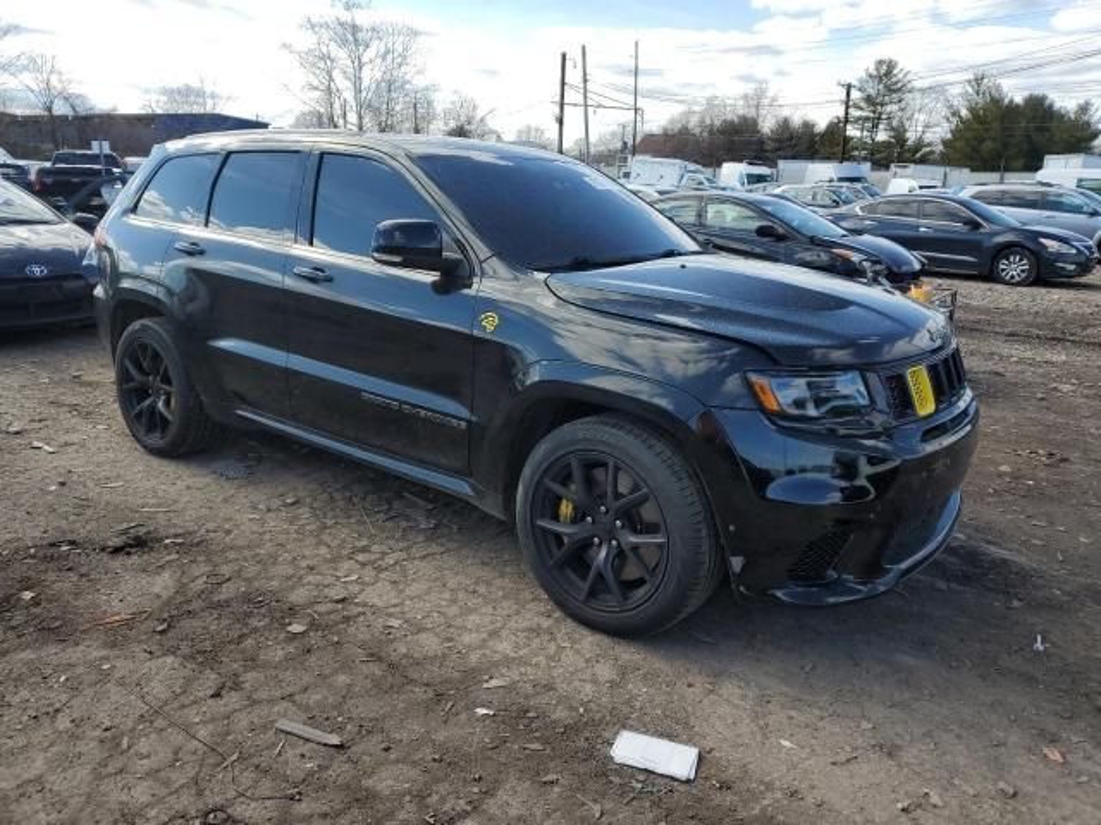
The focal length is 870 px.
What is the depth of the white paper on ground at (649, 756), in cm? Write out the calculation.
Edge pixels: (612, 744), (697, 766)
Actual span ≈ 26.7 cm
Apparent span = √((697 − 612)² + (766 − 744)²) = 88 px
Depth = focal length × actual span ÷ apparent span = 870 × 26.7 ÷ 88 = 264.0 cm
